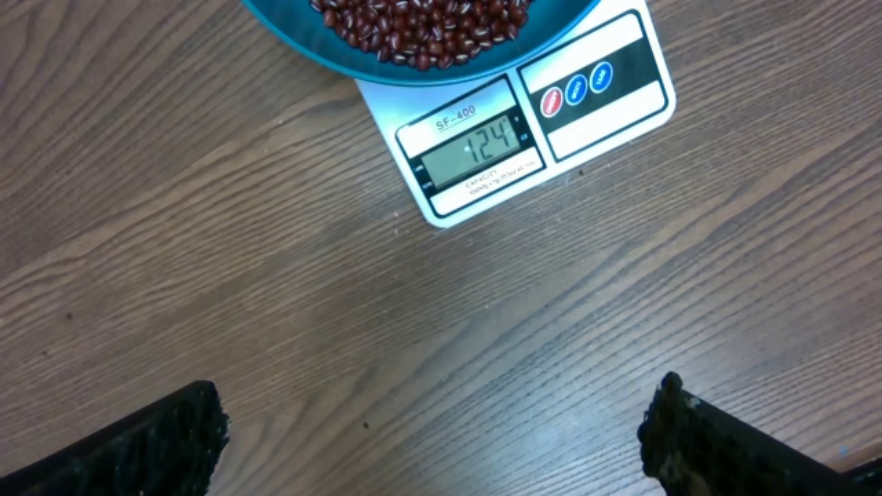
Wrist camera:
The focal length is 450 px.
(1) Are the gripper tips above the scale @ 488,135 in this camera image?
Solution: No
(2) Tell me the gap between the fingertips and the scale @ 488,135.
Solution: Roughly 18.1 centimetres
